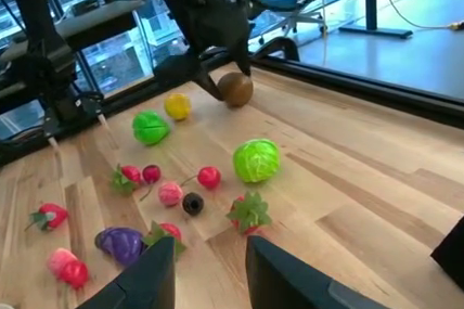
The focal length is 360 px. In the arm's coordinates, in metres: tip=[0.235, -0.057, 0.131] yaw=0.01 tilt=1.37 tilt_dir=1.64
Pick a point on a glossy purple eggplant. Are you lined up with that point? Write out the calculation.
Glossy purple eggplant: at (117, 240)
Where the gripper would land if lowered vertically: below the image
Gap right in the image ≈ -0.113 m
Gap up in the image ≈ 0.179 m
Image right, in the arm's axes = (cos(yaw), sin(yaw)) = (cos(0.01), sin(0.01)) = (1.000, 0.010)
Image up, in the arm's axes = (-sin(yaw), cos(yaw)) = (-0.010, 1.000)
Move = gap right * image right + gap up * image up = -0.113 * (1.000, 0.010) + 0.179 * (-0.010, 1.000) = (-0.115, 0.178) m
New position = tip + move = (0.235, -0.057) + (-0.115, 0.178) = (0.120, 0.121) m
Distance to move = sqrt((-0.115)^2 + 0.178^2) = 0.212 m
Lined up (within 0.02 m)? 0.212 >= 0.02, so no
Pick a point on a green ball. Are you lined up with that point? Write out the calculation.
Green ball: at (255, 157)
Where the gripper would land if lowered vertically: below the image
Gap right in the image ≈ 0.033 m
Gap up in the image ≈ 0.243 m
Image right, in the arm's axes = (cos(yaw), sin(yaw)) = (cos(0.01), sin(0.01)) = (1.000, 0.010)
Image up, in the arm's axes = (-sin(yaw), cos(yaw)) = (-0.010, 1.000)
Move = gap right * image right + gap up * image up = 0.033 * (1.000, 0.010) + 0.243 * (-0.010, 1.000) = (0.031, 0.243) m
New position = tip + move = (0.235, -0.057) + (0.031, 0.243) = (0.266, 0.186) m
Distance to move = sqrt(0.031^2 + 0.243^2) = 0.245 m
Lined up (within 0.02 m)? 0.245 >= 0.02, so no
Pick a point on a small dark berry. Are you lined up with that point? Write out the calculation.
Small dark berry: at (192, 202)
Where the gripper would land if lowered vertically: below the image
Gap right in the image ≈ -0.041 m
Gap up in the image ≈ 0.223 m
Image right, in the arm's axes = (cos(yaw), sin(yaw)) = (cos(0.01), sin(0.01)) = (1.000, 0.010)
Image up, in the arm's axes = (-sin(yaw), cos(yaw)) = (-0.010, 1.000)
Move = gap right * image right + gap up * image up = -0.041 * (1.000, 0.010) + 0.223 * (-0.010, 1.000) = (-0.043, 0.223) m
New position = tip + move = (0.235, -0.057) + (-0.043, 0.223) = (0.192, 0.166) m
Distance to move = sqrt((-0.043)^2 + 0.223^2) = 0.227 m
Lined up (within 0.02 m)? 0.227 >= 0.02, so no
